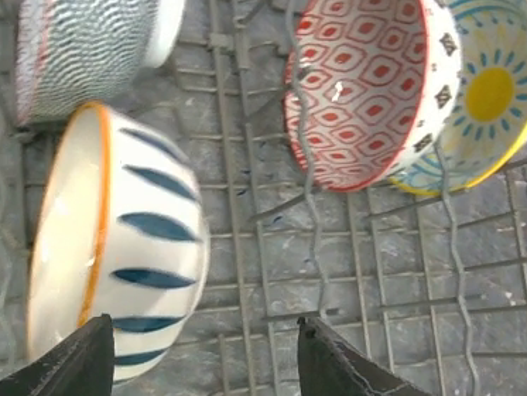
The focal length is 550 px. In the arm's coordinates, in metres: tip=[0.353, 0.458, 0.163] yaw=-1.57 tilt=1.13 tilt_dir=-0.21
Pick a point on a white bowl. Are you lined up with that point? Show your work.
White bowl: pixel (122, 236)
Where the gripper would land if lowered straight down: (154, 345)
Offset right in the picture ≈ -0.017 m
Offset up in the picture ≈ 0.031 m
Picture right, in the arm's axes = (cos(yaw), sin(yaw)) = (cos(-1.57), sin(-1.57)) = (0.001, -1.000)
Picture up, in the arm's axes = (-sin(yaw), cos(yaw)) = (1.000, 0.001)
Move = offset right * picture right + offset up * picture up = -0.017 * (0.001, -1.000) + 0.031 * (1.000, 0.001) = (0.031, 0.017) m
New position = tip + move = (0.353, 0.458) + (0.031, 0.017) = (0.384, 0.475) m
Length of the move = sqrt(0.031^2 + 0.017^2) = 0.035 m
Lined up (within 0.02 m)? 0.035 >= 0.02, so no
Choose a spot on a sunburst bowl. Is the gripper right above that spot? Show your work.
Sunburst bowl: pixel (505, 94)
Where the gripper would land if lowered straight down: (154, 345)
Offset right in the picture ≈ 0.220 m
Offset up in the picture ≈ 0.153 m
Picture right, in the arm's axes = (cos(yaw), sin(yaw)) = (cos(-1.57), sin(-1.57)) = (0.001, -1.000)
Picture up, in the arm's axes = (-sin(yaw), cos(yaw)) = (1.000, 0.001)
Move = offset right * picture right + offset up * picture up = 0.220 * (0.001, -1.000) + 0.153 * (1.000, 0.001) = (0.153, -0.220) m
New position = tip + move = (0.353, 0.458) + (0.153, -0.220) = (0.506, 0.238) m
Length of the move = sqrt(0.153^2 + (-0.220)^2) = 0.268 m
Lined up (within 0.02 m)? 0.268 >= 0.02, so no
